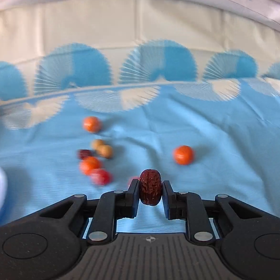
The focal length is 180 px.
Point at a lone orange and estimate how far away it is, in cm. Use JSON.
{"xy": [183, 155], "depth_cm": 31.8}
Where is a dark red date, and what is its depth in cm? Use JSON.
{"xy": [150, 187], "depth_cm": 12.6}
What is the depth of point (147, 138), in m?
0.39
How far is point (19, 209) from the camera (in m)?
0.24
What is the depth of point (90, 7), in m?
0.42
